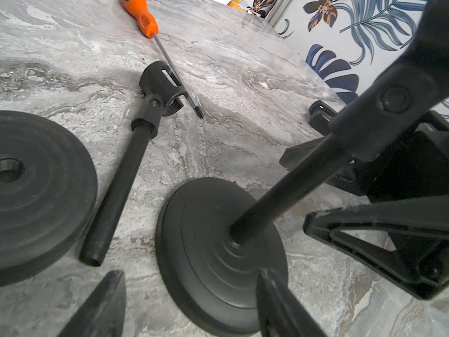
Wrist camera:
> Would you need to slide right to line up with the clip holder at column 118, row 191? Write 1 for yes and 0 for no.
0
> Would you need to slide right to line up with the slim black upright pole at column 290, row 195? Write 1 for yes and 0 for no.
1
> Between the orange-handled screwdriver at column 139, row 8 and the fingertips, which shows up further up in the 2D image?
The orange-handled screwdriver at column 139, row 8 is further up in the 2D image.
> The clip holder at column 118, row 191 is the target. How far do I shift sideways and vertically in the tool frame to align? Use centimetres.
Go 5.3 centimetres left and 2.7 centimetres down.
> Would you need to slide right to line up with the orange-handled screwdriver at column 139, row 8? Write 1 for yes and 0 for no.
0
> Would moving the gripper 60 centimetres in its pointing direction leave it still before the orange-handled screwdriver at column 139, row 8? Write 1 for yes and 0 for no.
0
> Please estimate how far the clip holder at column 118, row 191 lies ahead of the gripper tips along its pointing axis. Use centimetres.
Close to 8.6 centimetres.
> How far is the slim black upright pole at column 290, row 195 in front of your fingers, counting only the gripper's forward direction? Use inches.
Around 2.2 inches to go.
